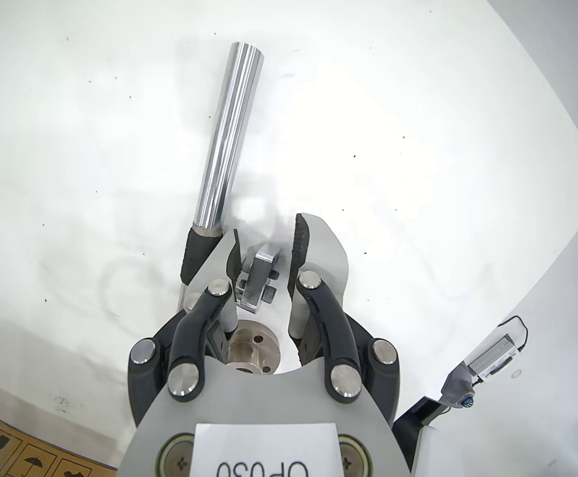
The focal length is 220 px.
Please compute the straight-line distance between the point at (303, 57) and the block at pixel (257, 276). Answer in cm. As the crow flies, the point at (303, 57) to the block at pixel (257, 276) is 11.3cm.
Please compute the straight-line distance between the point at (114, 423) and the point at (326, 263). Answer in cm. As the crow flies, the point at (114, 423) to the point at (326, 263) is 24.4cm.
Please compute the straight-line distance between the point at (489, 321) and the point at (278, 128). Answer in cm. As the crow flies, the point at (489, 321) to the point at (278, 128) is 22.9cm.
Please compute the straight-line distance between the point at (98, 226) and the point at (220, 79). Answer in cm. As the crow flies, the point at (98, 226) to the point at (220, 79) is 10.7cm.
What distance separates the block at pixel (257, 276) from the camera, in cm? From where the picture was taken, the block at pixel (257, 276) is about 11.3cm away.
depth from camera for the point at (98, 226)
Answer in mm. The point at (98, 226) is at a depth of 123mm.
